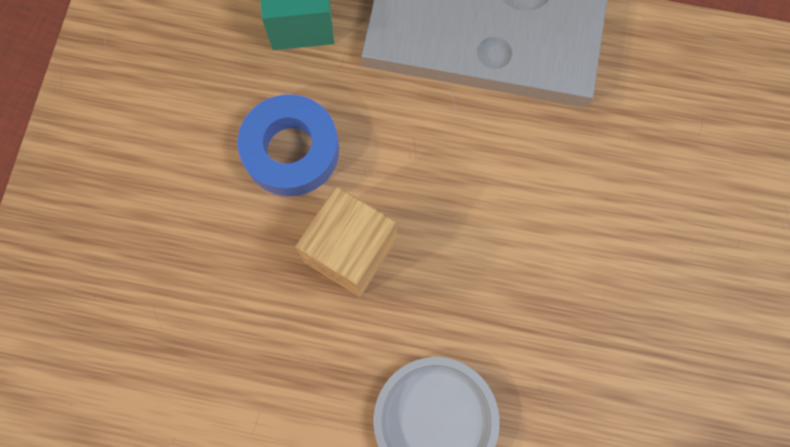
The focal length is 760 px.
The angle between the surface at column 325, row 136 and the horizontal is 0°.
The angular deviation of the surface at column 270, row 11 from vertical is 90°.
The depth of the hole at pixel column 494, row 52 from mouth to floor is 0.6 cm.
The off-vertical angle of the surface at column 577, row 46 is 90°.
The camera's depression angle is 75°.
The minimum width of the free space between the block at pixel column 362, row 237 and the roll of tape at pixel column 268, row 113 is 2.0 cm.
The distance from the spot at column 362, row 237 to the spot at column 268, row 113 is 11.5 cm.
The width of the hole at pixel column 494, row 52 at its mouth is 2.4 cm.
